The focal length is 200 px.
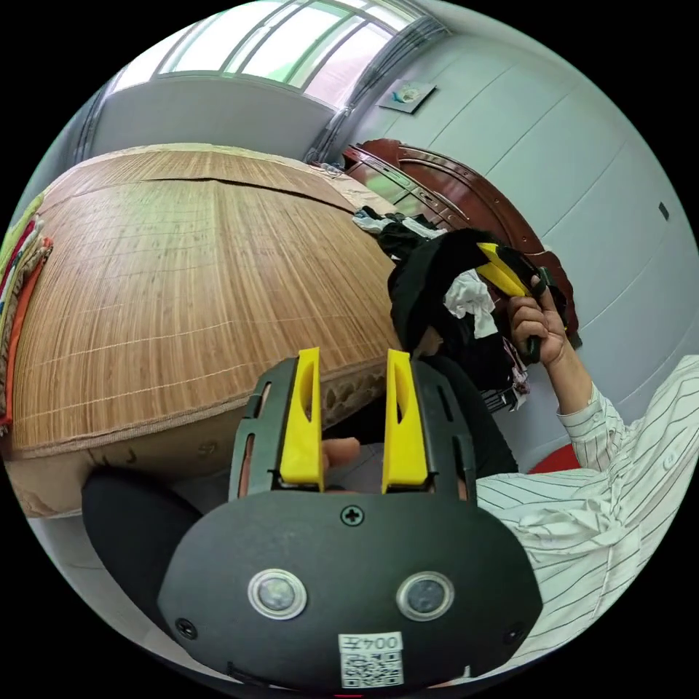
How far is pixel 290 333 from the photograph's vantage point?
43.0 centimetres

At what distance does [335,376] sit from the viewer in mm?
433

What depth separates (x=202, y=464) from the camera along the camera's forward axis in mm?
275

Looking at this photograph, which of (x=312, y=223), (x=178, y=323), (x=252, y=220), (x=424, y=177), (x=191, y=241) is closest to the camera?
(x=178, y=323)

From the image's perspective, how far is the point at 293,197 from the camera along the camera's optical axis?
3.086 ft

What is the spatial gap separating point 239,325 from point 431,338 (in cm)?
65.1

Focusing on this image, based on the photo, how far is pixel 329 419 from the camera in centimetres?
49.1

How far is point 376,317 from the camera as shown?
64.3 cm

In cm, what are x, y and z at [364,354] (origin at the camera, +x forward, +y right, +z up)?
(51.3, 2.5, -0.1)

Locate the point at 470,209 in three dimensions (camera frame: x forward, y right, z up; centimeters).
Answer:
(142.2, 107.2, 133.6)

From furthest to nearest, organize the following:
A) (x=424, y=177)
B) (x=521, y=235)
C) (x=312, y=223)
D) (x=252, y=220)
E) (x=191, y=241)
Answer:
(x=424, y=177), (x=521, y=235), (x=312, y=223), (x=252, y=220), (x=191, y=241)

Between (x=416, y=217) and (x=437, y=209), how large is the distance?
0.235 metres

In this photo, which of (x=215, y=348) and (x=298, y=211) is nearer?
(x=215, y=348)

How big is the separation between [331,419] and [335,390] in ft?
0.313

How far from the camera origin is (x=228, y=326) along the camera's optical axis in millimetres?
353

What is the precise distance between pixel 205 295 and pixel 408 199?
7.173 feet

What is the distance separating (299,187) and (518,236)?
1.754 metres

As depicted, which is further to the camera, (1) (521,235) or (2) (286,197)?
(1) (521,235)

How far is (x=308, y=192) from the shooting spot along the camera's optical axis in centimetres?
109.4

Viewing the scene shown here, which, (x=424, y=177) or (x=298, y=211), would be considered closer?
(x=298, y=211)

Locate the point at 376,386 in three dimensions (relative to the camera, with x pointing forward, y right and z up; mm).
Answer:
(574, 64, -89)

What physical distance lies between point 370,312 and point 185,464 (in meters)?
0.618

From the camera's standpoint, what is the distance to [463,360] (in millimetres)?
976
